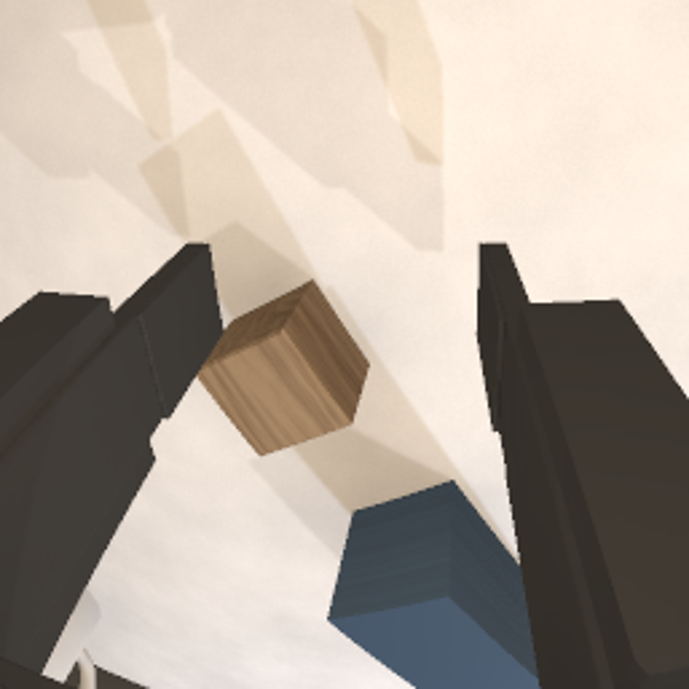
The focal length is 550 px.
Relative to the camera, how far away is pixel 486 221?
13.5cm

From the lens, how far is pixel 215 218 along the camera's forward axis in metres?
0.15

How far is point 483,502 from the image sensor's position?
184mm

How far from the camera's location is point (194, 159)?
0.468 feet

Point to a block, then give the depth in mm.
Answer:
[438,599], 142 mm

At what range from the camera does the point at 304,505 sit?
20.1 centimetres

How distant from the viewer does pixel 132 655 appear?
0.33 metres

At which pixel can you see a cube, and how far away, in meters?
[288, 371], 0.133 meters

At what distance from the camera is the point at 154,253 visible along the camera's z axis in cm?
16.0

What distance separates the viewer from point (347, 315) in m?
0.16
